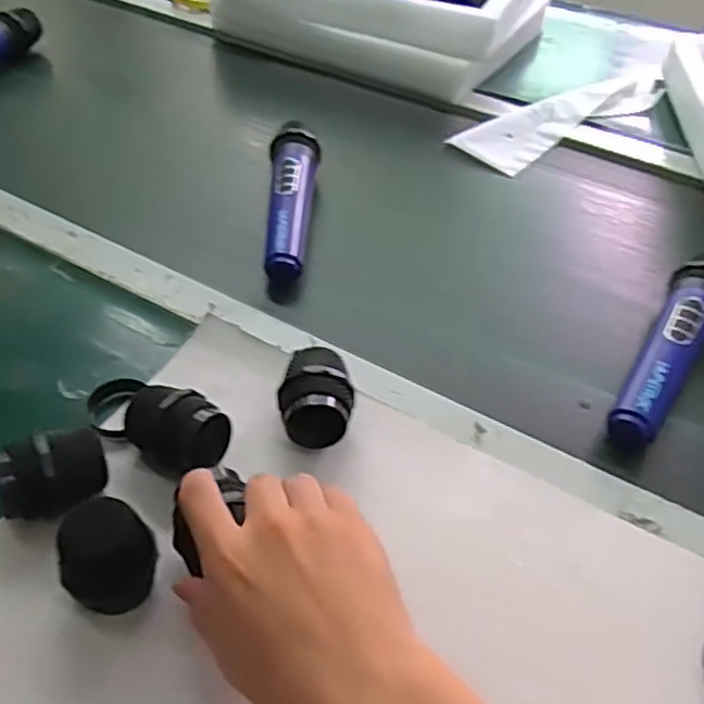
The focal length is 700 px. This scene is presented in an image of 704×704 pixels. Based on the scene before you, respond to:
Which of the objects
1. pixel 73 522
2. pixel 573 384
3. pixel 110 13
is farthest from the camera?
pixel 110 13

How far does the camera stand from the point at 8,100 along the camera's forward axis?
0.826m

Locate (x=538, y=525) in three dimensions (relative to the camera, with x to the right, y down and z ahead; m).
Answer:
(0.111, 0.103, 0.422)

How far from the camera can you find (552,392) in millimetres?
638

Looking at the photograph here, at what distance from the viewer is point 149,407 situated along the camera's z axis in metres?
0.417

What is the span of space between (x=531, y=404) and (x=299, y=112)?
1.671ft

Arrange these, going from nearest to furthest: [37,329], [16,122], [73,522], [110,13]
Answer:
[73,522], [37,329], [16,122], [110,13]

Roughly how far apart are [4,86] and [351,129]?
0.416 meters

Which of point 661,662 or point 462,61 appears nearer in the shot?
point 661,662

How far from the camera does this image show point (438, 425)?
18.47 inches

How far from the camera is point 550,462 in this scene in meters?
0.460

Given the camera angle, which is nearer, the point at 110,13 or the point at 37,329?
the point at 37,329

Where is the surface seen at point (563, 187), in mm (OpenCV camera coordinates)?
(215, -167, 717)

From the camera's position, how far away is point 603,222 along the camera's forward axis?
707 mm

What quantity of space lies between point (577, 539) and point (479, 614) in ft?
0.248

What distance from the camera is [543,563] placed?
407 mm

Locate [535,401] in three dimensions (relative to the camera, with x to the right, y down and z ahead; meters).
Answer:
(0.163, 0.044, 0.631)

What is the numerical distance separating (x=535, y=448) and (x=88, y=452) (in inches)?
11.01

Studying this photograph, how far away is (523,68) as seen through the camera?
1.005m

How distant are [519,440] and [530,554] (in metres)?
0.084

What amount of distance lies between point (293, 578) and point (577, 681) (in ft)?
0.606

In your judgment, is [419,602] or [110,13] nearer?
[419,602]

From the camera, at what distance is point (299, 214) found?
60.1 centimetres
